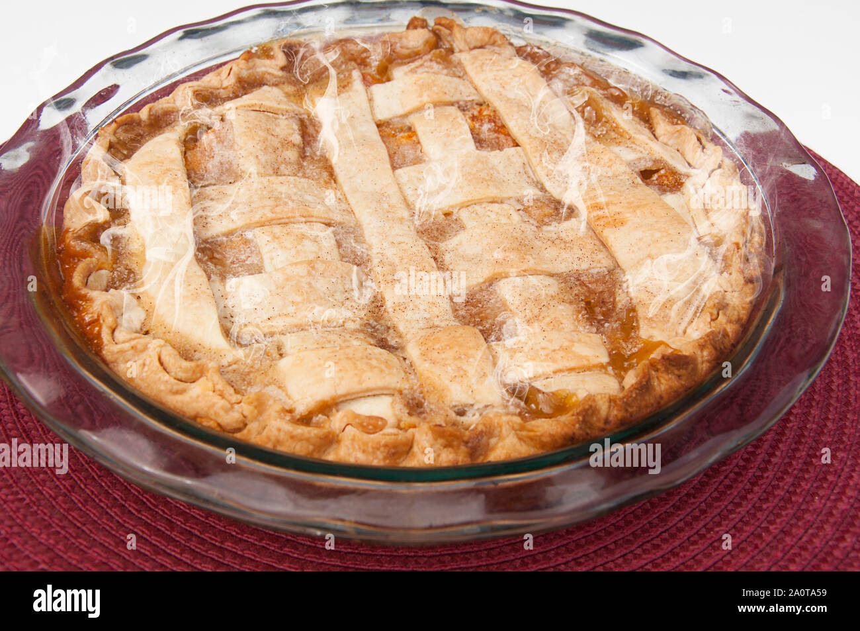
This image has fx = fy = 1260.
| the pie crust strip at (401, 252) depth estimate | 41.5 centimetres |
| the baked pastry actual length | 23.1 centimetres |
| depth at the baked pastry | 41.6 centimetres |
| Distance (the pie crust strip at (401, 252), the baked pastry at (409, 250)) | 0.3 centimetres |
